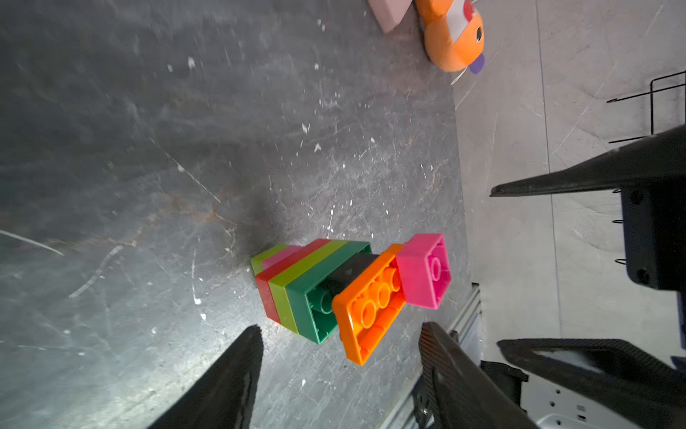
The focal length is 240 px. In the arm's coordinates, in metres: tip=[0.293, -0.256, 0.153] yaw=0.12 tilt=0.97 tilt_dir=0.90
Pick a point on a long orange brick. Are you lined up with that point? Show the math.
Long orange brick: pixel (371, 308)
Going straight down, the gripper lands at: (215, 293)
Gap right in the image: about 0.034 m
Gap up in the image: about 0.004 m
Image right, in the arm's axes = (cos(yaw), sin(yaw)) = (cos(0.12), sin(0.12)) = (0.993, 0.120)
Image up, in the arm's axes = (-sin(yaw), cos(yaw)) = (-0.120, 0.993)
Move = gap right * image right + gap up * image up = 0.034 * (0.993, 0.120) + 0.004 * (-0.120, 0.993) = (0.033, 0.008) m
Goal = tip + move = (0.293, -0.256) + (0.033, 0.008) = (0.326, -0.248) m
Length of the move = sqrt(0.033^2 + 0.008^2) = 0.034 m
Lined up (within 0.02 m)? 0.034 >= 0.02, so no
